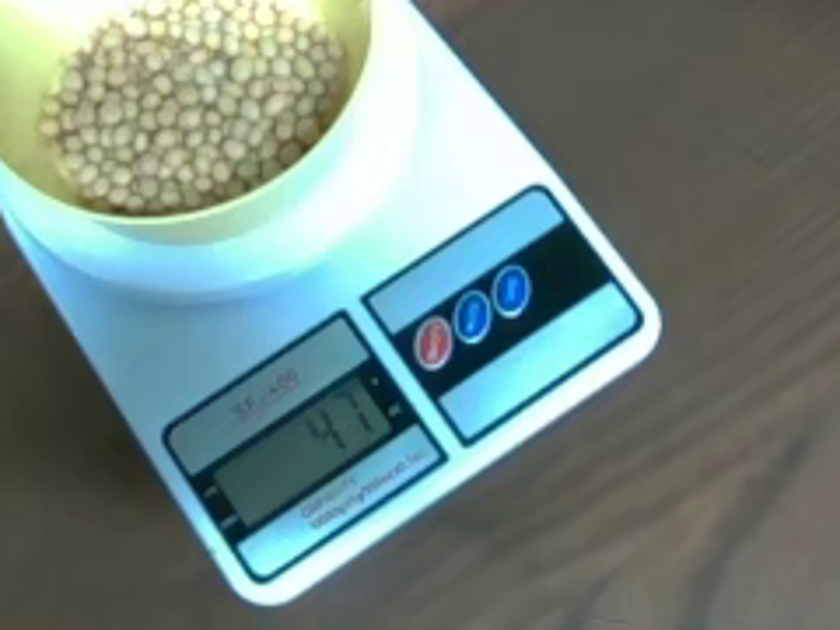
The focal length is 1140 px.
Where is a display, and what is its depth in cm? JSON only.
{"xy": [341, 425], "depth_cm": 33.9}
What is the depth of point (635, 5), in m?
0.394
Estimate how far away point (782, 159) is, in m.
0.369
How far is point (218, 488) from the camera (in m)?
0.336
